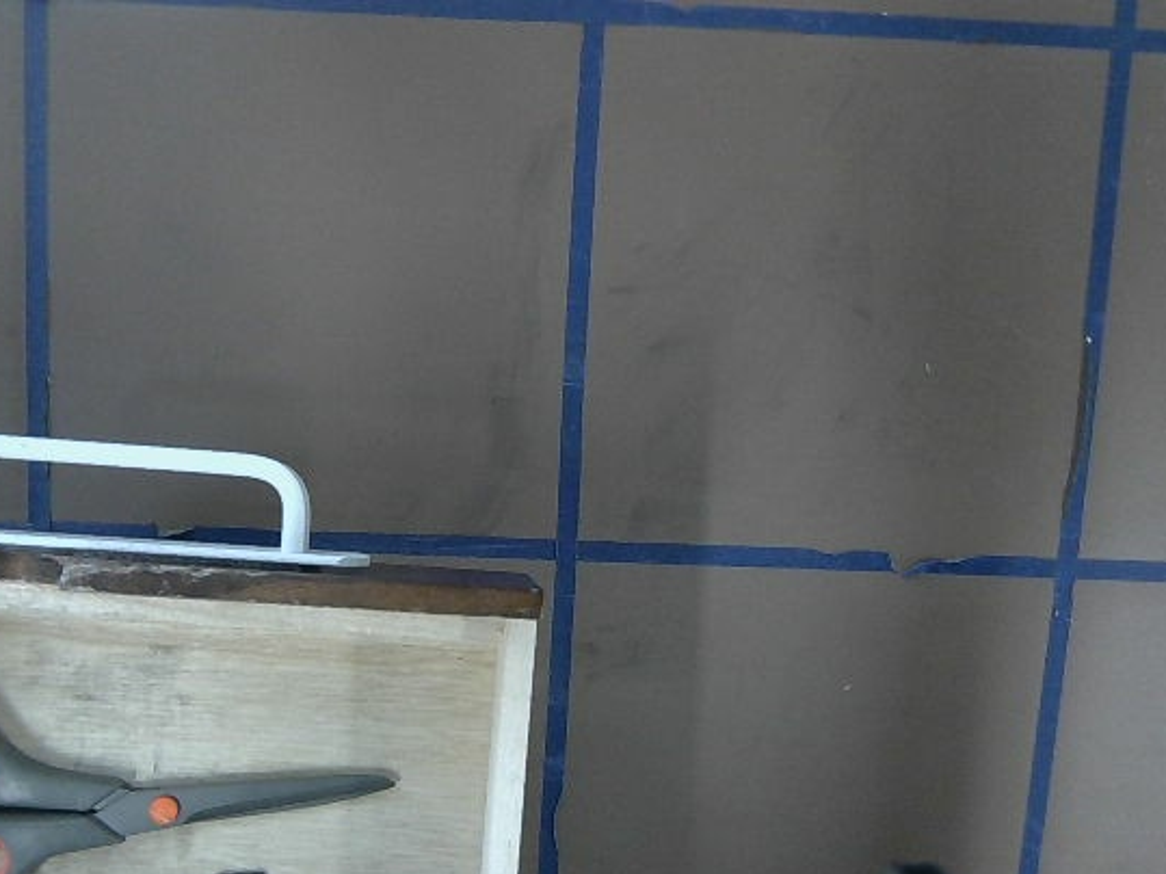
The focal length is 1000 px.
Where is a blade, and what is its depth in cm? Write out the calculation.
Position in the image: (146, 810)
Edge pixels: (96, 817), (382, 772)
Size in the image = √((382 − 96)² + (817 − 772)²) = 290 px
True size ≈ 10.1 cm
Distance from the camera = focal length × true size / size in the image = 1000 × 10.1 / 290 = 34.8 cm
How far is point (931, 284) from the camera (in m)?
0.46
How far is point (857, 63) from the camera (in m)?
0.45
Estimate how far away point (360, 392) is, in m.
0.46
